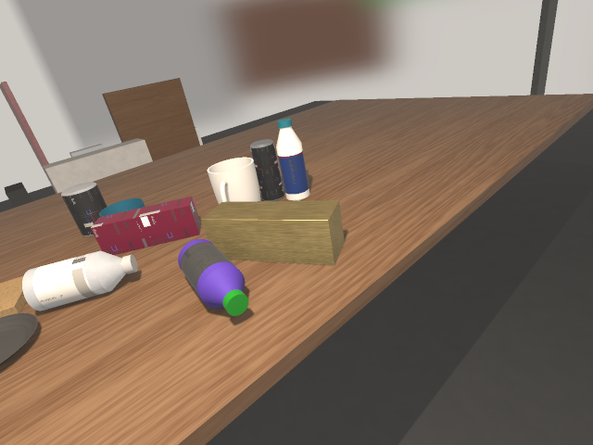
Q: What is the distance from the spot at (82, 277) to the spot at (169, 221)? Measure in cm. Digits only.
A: 19.1
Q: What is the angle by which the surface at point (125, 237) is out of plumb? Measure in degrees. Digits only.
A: 0
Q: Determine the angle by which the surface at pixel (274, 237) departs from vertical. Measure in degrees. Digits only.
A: 0
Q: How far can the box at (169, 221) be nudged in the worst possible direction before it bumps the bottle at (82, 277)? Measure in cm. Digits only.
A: 9.1
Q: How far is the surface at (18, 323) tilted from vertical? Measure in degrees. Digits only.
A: 61
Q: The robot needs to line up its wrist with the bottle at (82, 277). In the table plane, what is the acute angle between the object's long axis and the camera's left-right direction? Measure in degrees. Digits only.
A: 15
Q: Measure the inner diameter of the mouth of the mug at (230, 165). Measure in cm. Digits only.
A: 9.1
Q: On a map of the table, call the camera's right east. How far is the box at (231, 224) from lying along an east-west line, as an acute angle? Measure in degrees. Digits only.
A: 20
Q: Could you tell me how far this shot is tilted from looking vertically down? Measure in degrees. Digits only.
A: 63
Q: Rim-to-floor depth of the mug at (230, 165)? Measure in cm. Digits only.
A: 10.8
